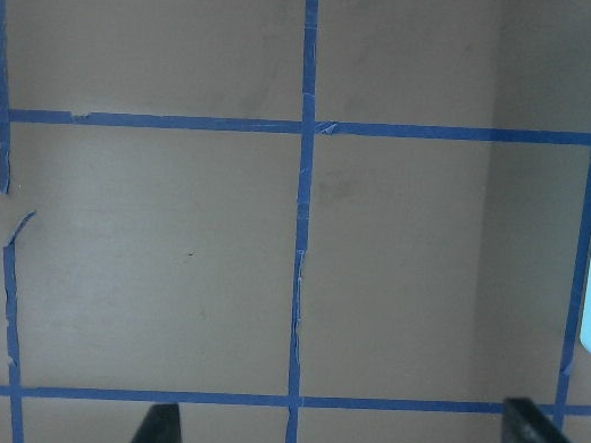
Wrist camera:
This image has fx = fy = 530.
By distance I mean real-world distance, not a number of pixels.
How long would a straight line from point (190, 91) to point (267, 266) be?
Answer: Around 6.2 inches.
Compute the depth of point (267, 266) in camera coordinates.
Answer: Around 17.7 inches.
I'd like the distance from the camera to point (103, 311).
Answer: Around 18.0 inches.
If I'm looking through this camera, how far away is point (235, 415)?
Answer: Around 18.6 inches.
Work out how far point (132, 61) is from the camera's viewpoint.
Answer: Around 16.5 inches.
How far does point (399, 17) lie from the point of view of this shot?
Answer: Around 16.2 inches.
